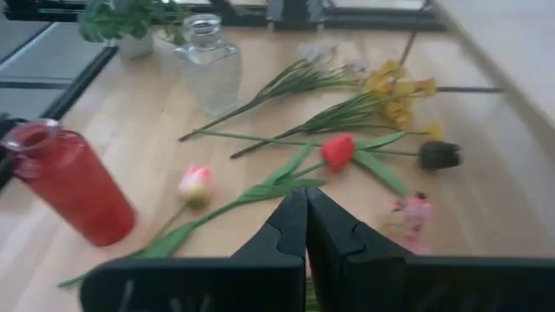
Question: Suppose a toy car drives from the broad green leaf seen at 362,157 straight to the photo's right side. Does it have to cross the middle of the photo?
Answer: no

Question: To centre the broad green leaf seen at 362,157 in the shot, which way should the camera pan, left or right?
Answer: right

